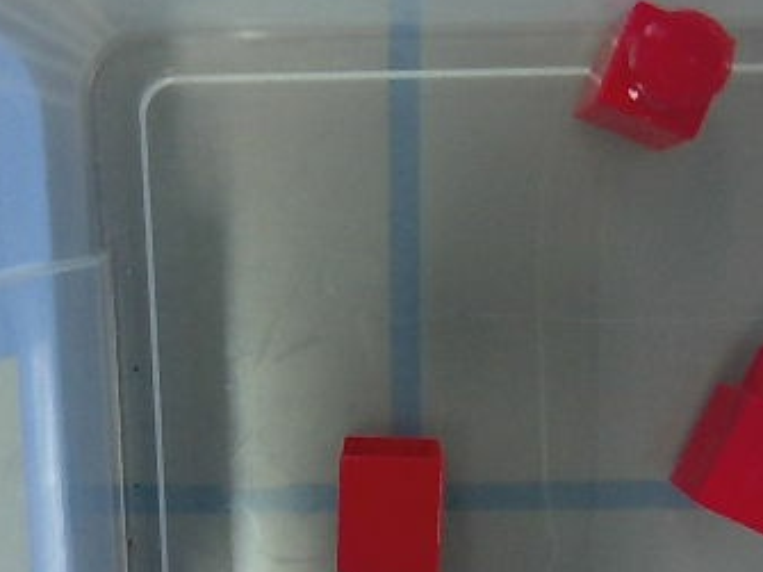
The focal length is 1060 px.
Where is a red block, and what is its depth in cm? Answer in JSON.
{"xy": [390, 520], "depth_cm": 31.7}
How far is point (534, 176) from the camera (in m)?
0.341
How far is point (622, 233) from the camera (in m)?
0.343
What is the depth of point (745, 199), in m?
0.342
